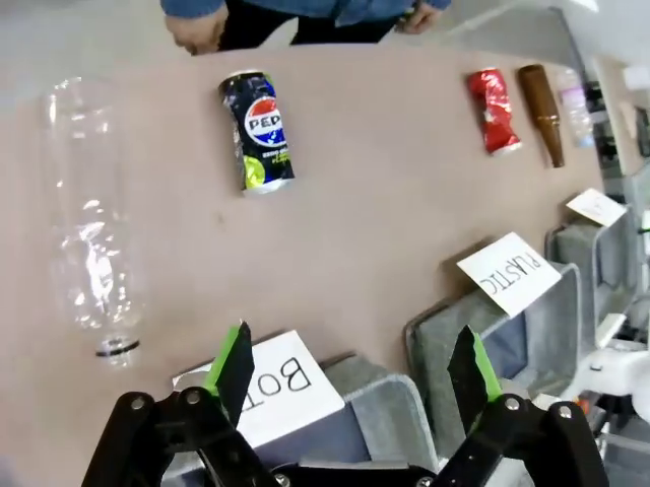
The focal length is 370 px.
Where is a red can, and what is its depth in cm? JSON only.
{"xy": [493, 111], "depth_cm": 47.1}
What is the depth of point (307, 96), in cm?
38.1
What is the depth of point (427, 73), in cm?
45.8
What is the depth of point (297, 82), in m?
0.376
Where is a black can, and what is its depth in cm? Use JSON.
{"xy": [256, 129], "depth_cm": 31.1}
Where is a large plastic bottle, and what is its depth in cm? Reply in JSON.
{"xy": [87, 203], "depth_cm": 28.7}
